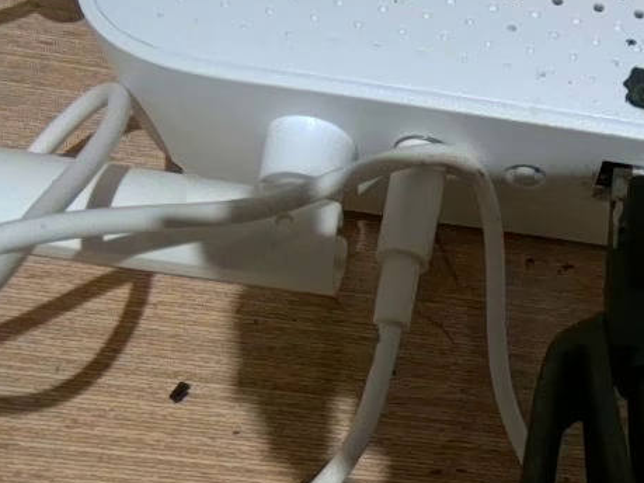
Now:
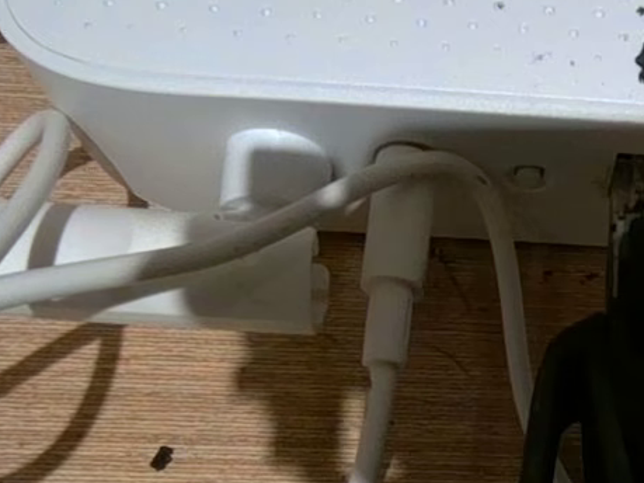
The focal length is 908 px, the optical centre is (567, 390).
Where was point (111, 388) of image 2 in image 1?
[138, 328]
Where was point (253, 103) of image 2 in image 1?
[296, 93]
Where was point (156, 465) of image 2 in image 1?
[174, 397]
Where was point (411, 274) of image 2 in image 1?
[420, 249]
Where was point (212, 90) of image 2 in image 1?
[259, 76]
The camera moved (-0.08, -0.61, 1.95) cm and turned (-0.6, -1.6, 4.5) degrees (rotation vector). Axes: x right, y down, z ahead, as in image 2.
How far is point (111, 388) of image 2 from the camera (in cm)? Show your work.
Same point in image 1: (138, 328)
Lens distortion: small
Without the rotation = (138, 328) rotated by (0.6, 1.6, -4.5) degrees = (165, 352)
Shift in x = 165 − 111 = 54 px
Pixels from centre = 165 − 567 = -402 px
Depth = (focal length × move right − pixels from centre × move ahead) / shift = (908 × (-0.08) − (-402) × 1.95) / 54 = (-72.64 − (-783.9)) / 54 = 711.26 / 54 = 13.2 cm
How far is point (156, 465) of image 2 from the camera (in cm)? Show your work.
Same point in image 1: (174, 397)
Lens distortion: small
Without the rotation = (174, 397) rotated by (0.6, 1.6, -4.5) degrees = (205, 417)
Shift in x = 205 − 156 = 49 px
Pixels from centre = 205 − 567 = -362 px
Depth = (focal length × move right − pixels from centre × move ahead) / shift = (908 × (-0.08) − (-362) × 1.95) / 49 = (-72.64 − (-705.9)) / 49 = 633.26 / 49 = 12.9 cm
